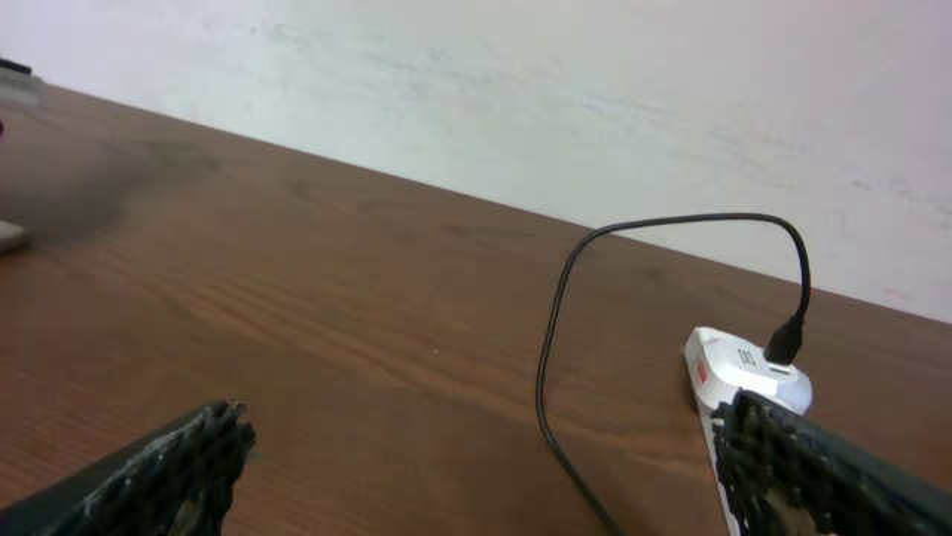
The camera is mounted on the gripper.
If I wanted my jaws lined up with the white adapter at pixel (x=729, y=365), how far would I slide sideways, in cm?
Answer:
17.2 right
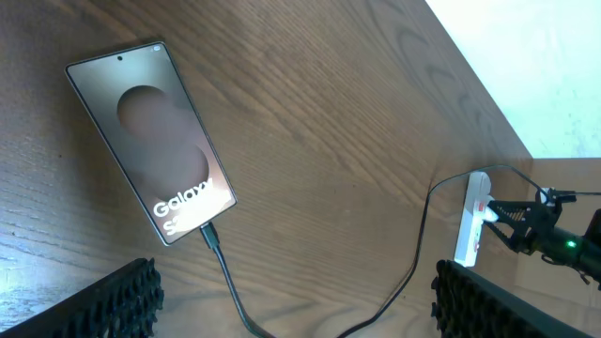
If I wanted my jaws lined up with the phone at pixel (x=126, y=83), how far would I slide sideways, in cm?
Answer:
14.0 left
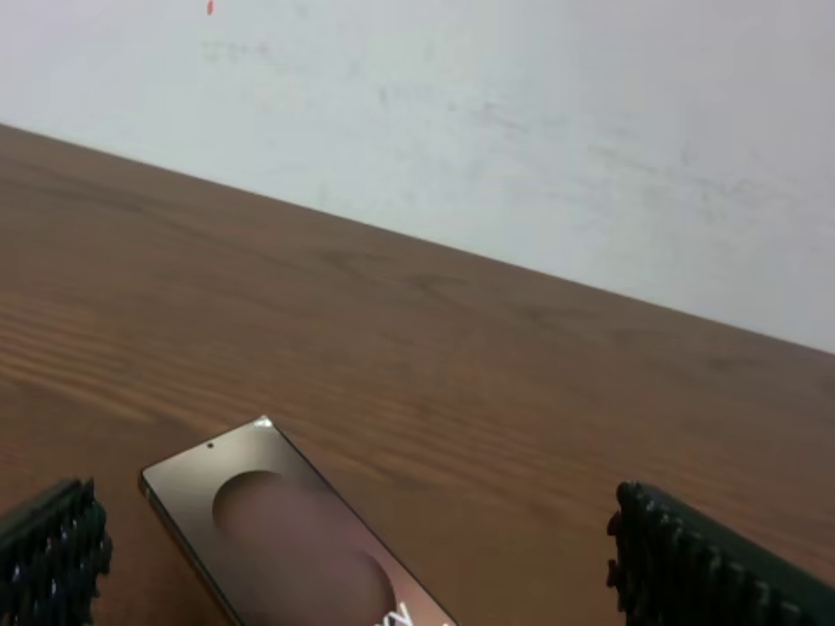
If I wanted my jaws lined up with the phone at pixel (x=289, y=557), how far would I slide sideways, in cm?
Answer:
3.6 left
